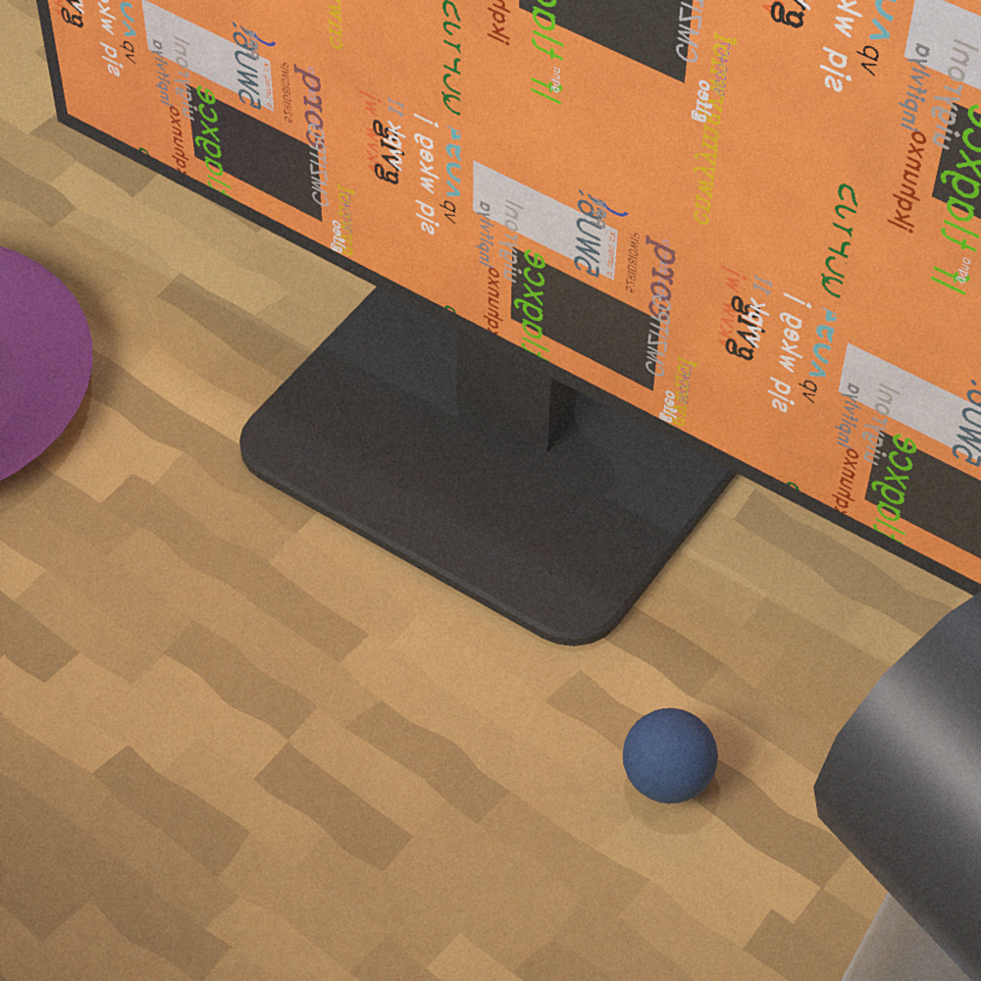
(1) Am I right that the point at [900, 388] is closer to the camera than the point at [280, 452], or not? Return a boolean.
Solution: true
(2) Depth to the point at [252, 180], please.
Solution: That's 45.8 in.
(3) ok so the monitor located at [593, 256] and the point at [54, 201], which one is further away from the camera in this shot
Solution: The point at [54, 201] is deeper.
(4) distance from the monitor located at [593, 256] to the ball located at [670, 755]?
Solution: Somewhere around 8.8 in.
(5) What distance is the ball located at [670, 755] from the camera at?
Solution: Maybe 41.4 in.
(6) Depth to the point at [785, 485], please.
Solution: The camera is 42.5 in from the point at [785, 485].
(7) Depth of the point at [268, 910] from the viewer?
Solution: Looks like 41.2 in.
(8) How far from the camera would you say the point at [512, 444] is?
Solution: 47.1 in from the camera.
